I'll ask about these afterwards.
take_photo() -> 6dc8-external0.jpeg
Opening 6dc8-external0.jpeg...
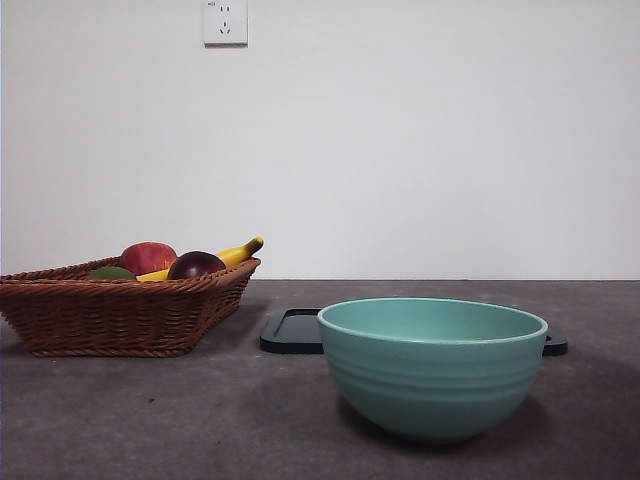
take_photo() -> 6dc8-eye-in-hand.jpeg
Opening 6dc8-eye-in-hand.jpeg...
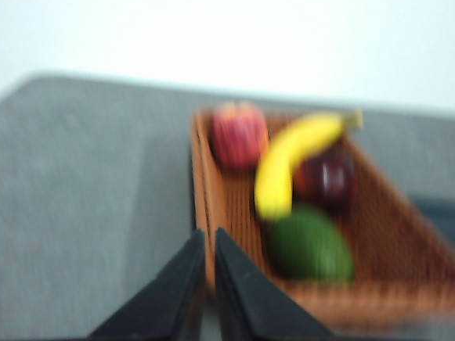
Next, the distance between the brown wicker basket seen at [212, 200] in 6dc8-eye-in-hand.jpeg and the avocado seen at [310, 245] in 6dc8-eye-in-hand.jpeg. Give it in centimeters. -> I get 8.9 centimetres.
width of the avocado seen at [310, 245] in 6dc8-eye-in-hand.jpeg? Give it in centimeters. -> 6.2 centimetres, roughly.
